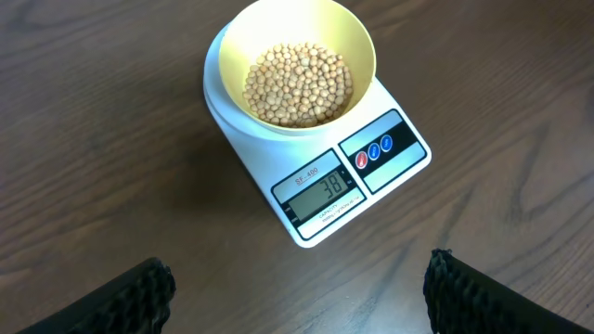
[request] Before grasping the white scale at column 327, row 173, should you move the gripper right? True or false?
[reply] true
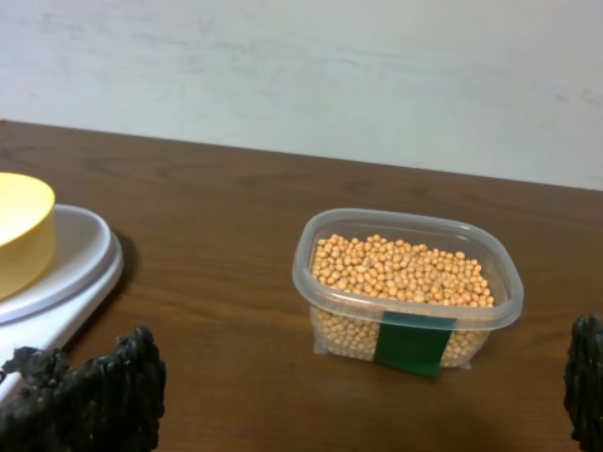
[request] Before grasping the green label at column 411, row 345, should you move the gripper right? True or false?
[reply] true
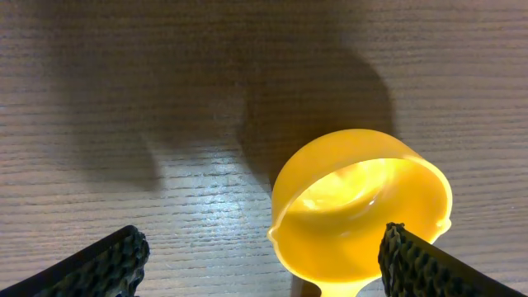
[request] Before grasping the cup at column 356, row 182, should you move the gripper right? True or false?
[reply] true
